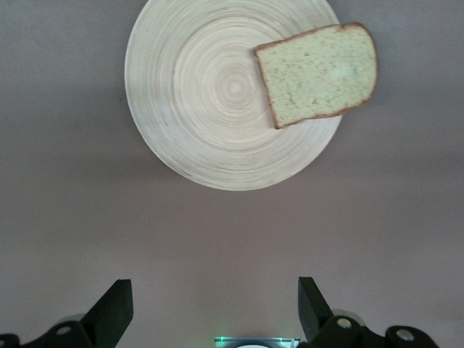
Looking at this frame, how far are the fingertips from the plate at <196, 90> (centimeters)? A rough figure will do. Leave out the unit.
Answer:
31
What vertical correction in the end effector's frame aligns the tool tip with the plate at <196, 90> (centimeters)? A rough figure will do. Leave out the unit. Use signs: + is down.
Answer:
-17
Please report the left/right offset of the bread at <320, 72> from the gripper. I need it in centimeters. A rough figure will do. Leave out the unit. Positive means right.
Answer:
+12
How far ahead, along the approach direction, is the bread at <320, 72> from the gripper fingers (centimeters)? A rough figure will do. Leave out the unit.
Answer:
21
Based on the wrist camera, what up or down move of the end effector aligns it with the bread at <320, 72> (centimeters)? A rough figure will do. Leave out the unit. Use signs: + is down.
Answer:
-18
